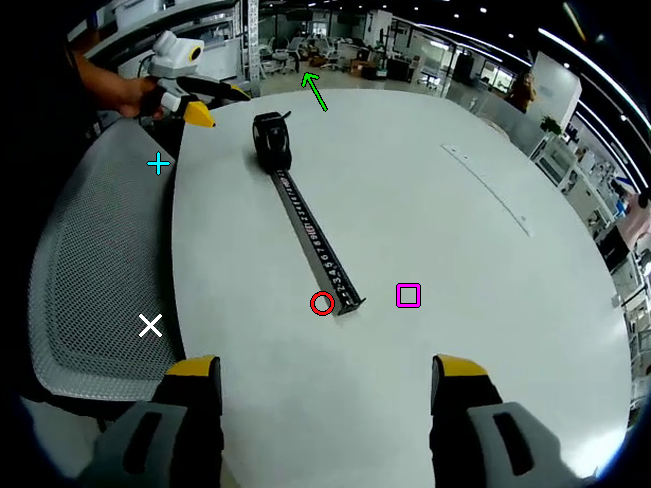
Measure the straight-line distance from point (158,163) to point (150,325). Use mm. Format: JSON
{"value_mm": 310}
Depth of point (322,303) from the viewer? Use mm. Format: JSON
{"value_mm": 228}
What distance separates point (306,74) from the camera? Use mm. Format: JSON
{"value_mm": 3563}
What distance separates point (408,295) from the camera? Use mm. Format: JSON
{"value_mm": 238}
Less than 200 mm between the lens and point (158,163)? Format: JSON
{"value": false}
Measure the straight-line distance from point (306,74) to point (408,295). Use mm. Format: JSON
{"value_mm": 4843}
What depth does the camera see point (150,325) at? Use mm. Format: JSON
{"value_mm": 179}
